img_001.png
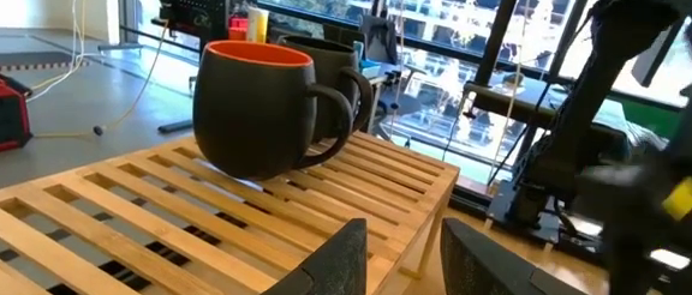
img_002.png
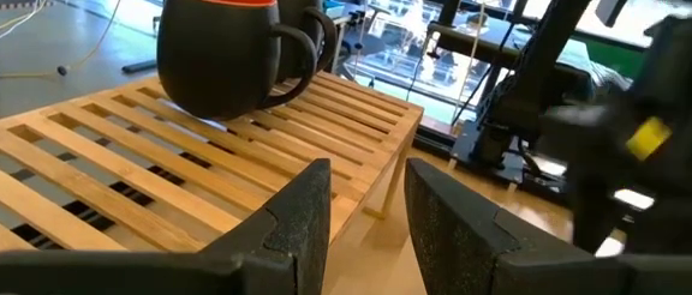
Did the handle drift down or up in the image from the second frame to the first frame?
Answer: down
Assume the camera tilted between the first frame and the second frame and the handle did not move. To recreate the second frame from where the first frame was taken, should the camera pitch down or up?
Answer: down
